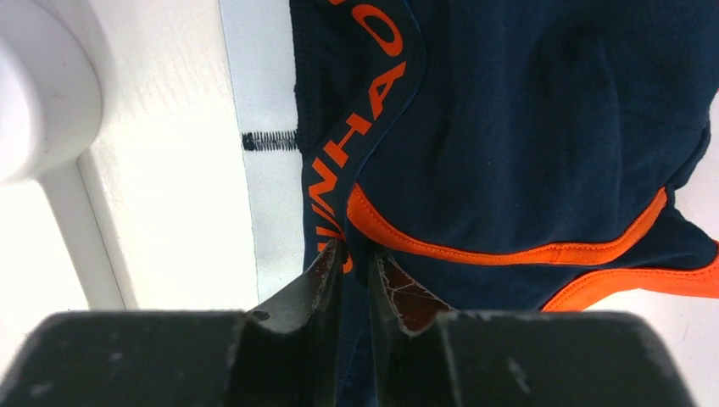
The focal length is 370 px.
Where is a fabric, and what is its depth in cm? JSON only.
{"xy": [503, 131], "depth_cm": 12.0}
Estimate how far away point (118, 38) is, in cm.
11.8
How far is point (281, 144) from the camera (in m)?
0.14
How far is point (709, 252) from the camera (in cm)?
14.7
